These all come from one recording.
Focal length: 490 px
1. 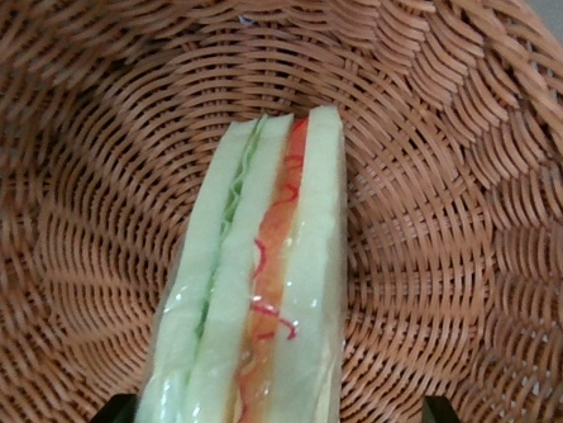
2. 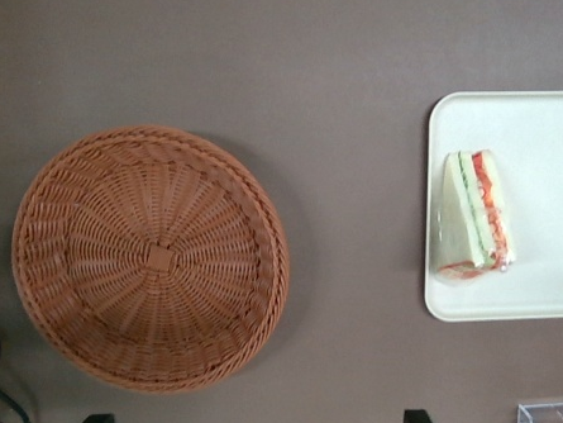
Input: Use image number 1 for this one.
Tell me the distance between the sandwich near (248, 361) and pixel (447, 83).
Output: 12.3 cm
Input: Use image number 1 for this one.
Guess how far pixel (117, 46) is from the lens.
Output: 21.9 cm
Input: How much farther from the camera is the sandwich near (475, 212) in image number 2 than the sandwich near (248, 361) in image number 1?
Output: 36.6 cm
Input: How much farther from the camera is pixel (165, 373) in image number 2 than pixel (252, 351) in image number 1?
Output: 43.2 cm
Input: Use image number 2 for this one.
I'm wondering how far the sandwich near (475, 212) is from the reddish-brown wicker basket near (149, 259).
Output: 36.7 cm
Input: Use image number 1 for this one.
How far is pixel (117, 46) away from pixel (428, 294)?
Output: 16.9 cm
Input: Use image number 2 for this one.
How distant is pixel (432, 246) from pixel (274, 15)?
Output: 31.2 cm
